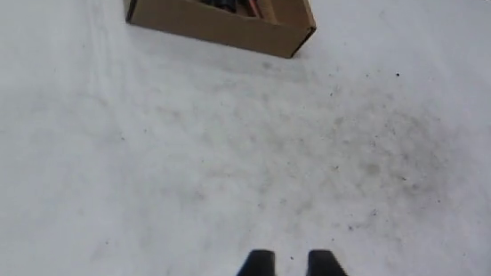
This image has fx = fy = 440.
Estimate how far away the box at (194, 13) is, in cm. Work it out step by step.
Real span ≈ 15.6 cm
Edges: (125, 13), (312, 13)
Span in the image = 312 − 125 = 187 px
Depth = focal length × real span ÷ span in the image = 440 × 15.6 ÷ 187 = 36.7 cm
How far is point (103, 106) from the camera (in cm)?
28.3
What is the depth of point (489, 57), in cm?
64.3
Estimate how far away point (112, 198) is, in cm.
25.4
